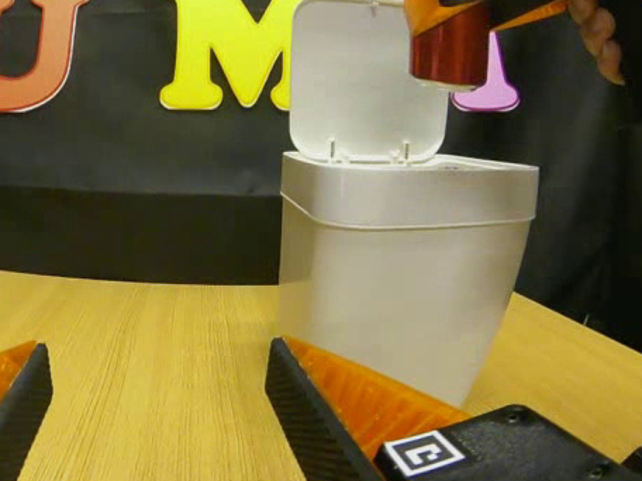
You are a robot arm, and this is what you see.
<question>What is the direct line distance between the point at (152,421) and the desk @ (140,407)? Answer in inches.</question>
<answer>0.9</answer>
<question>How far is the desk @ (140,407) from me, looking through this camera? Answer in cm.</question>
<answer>35.9</answer>
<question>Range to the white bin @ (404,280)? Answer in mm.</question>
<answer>297</answer>
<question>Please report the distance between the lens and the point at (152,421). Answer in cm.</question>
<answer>34.5</answer>
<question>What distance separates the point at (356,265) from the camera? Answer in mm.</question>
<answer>287</answer>
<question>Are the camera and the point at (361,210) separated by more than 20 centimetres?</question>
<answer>yep</answer>
